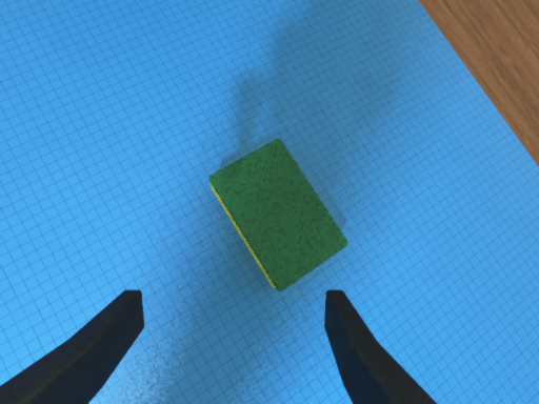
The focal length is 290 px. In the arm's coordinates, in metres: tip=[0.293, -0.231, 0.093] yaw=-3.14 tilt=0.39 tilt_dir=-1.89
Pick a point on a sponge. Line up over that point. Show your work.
Sponge: at (277, 214)
Going straight down, the gripper lands at: (230, 280)
Gap right in the picture ≈ 0.035 m
Gap up in the picture ≈ 0.054 m
Picture right, in the arm's axes = (cos(yaw), sin(yaw)) = (cos(-3.14), sin(-3.14)) = (-1.000, -0.002)
Picture up, in the arm's axes = (-sin(yaw), cos(yaw)) = (0.002, -1.000)
Move = gap right * picture right + gap up * picture up = 0.035 * (-1.000, -0.002) + 0.054 * (0.002, -1.000) = (-0.035, -0.054) m
Goal = tip + move = (0.293, -0.231) + (-0.035, -0.054) = (0.258, -0.285) m
Length of the move = sqrt((-0.035)^2 + (-0.054)^2) = 0.064 m
Lined up already (within 0.02 m)? 0.064 >= 0.02, so no
